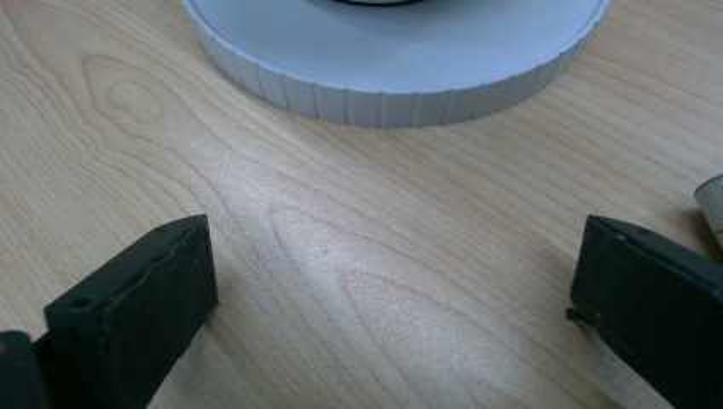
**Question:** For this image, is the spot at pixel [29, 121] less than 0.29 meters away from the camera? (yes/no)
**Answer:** yes

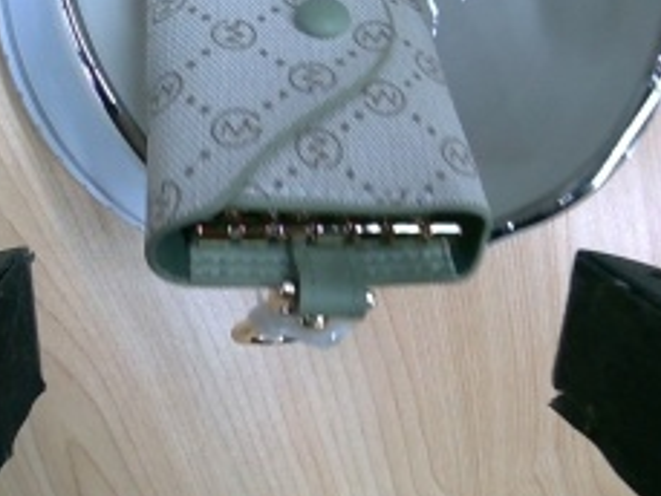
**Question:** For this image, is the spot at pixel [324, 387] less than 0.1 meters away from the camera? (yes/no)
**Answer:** no

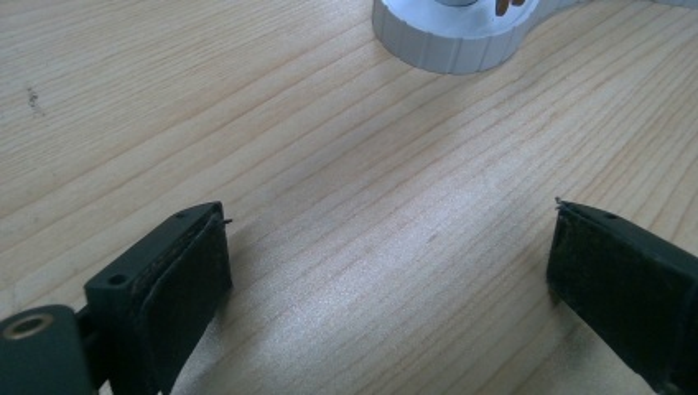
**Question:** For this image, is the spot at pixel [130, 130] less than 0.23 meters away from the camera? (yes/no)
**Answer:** yes

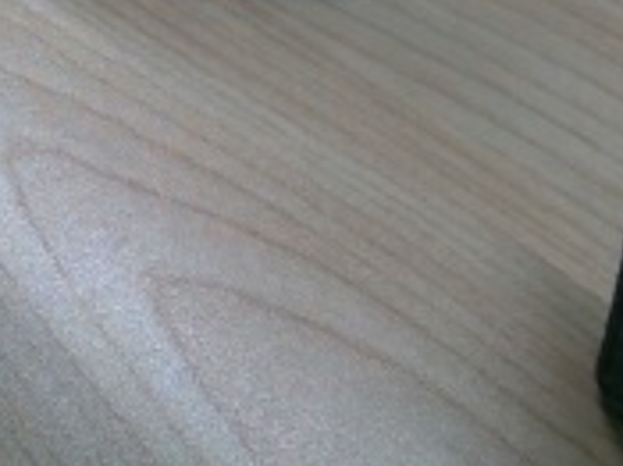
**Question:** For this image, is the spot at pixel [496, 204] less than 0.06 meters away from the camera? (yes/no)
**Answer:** no

